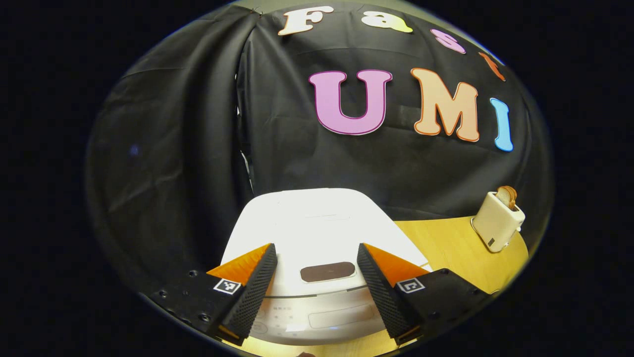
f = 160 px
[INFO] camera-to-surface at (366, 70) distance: 39.4 cm
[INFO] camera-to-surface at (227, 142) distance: 47.2 cm
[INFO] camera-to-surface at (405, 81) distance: 36.8 cm
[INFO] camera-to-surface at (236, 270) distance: 8.8 cm
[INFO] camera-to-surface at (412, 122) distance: 43.0 cm
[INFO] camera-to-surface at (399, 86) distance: 38.5 cm
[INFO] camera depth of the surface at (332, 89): 47.0 cm
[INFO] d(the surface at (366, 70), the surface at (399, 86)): 12.9 cm
